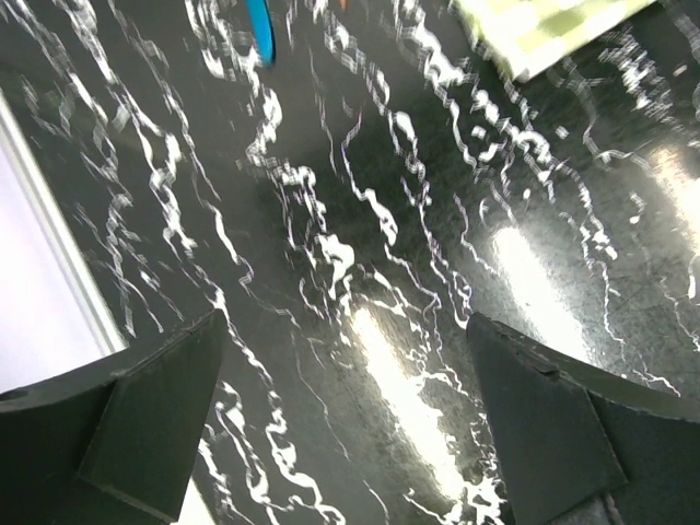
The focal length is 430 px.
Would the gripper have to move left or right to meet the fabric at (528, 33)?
Going by the photo, right.
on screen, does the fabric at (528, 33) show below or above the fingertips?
In the frame, the fabric at (528, 33) is above the fingertips.
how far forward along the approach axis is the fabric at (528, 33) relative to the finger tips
28.2 cm.
